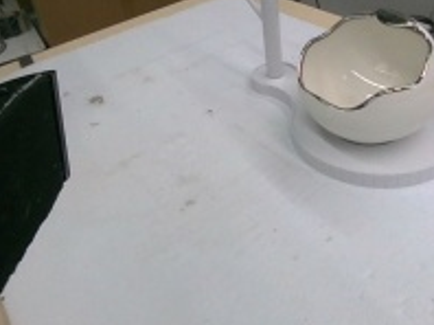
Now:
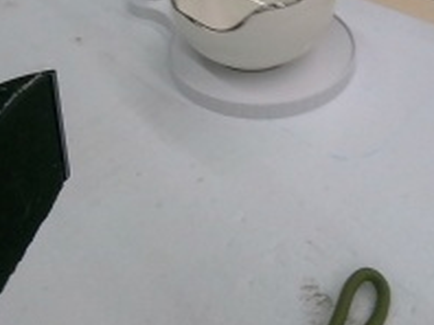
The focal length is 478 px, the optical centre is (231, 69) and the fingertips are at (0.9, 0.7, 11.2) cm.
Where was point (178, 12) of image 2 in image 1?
[305, 91]
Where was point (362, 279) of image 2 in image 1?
out of view
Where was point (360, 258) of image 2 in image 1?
out of view
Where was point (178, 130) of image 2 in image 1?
[306, 194]
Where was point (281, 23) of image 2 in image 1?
[398, 103]
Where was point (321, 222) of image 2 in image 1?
out of view
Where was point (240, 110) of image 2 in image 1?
[359, 179]
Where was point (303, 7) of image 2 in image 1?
[417, 91]
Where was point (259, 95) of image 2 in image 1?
[376, 166]
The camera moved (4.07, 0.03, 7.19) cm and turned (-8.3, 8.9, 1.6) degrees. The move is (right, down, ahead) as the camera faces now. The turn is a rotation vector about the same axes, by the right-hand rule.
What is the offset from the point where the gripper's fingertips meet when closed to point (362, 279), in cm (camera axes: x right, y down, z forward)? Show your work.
Match in image 1: out of view, so can't triangulate
Estimated depth ≈ 25.3 cm
Right of the camera = (x − centre x) × depth / focal length = (362 − 231) × 25.3 / 478 = 6.9 cm
Down from the camera = (y − centre y) × depth / focal length = (279 − 69) × 25.3 / 478 = 11.1 cm
Offset = (right, down, depth) − fingertips = (6.9, 11.1, 25.3) − (0.9, 0.7, 11.2) = (6.0, 10.4, 14.1) cm
Between the fingers? no
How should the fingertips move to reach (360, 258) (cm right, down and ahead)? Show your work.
Match in image 1: out of view, so can't triangulate
Estimated depth ≈ 27.2 cm
Right of the camera = (x − centre x) × depth / focal length = (360 − 231) × 27.2 / 478 = 7.3 cm
Down from the camera = (y − centre y) × depth / focal length = (258 − 69) × 27.2 / 478 = 10.8 cm
Offset = (right, down, depth) − fingertips = (7.3, 10.8, 27.2) − (0.9, 0.7, 11.2) = (6.4, 10.1, 16.0) cm
Between the fingers? no
